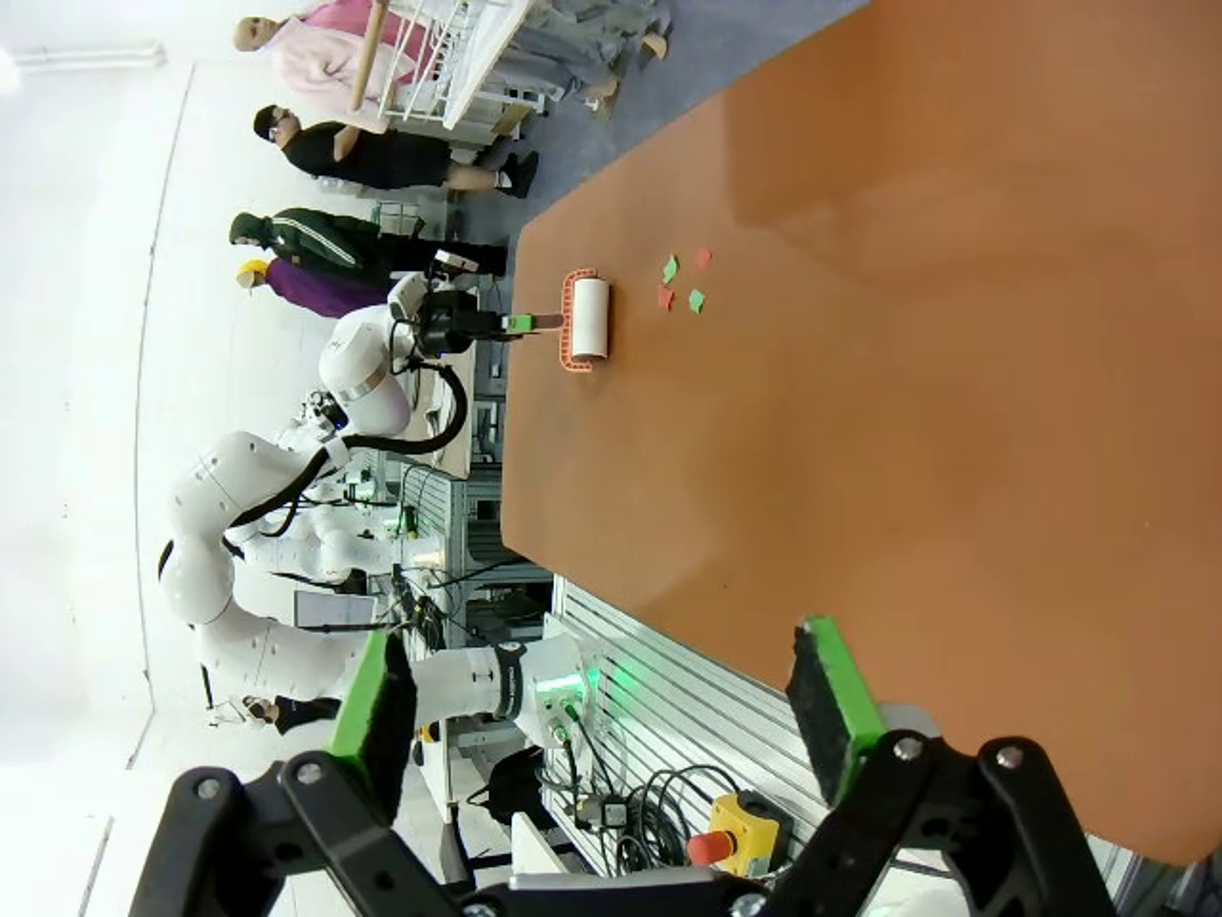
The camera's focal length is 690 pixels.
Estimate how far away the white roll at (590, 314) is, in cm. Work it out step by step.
True size ≈ 10.6 cm
Endpoints: (589, 358), (592, 278)
Size in the image = sqrt((592 - 589)^2 + (358 - 278)^2) = 80 px
Depth = focal length * true size / size in the image = 690 * 10.6 / 80 = 91.4 cm
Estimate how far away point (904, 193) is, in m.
0.459
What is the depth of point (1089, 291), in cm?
33.1
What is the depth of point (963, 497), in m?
0.421
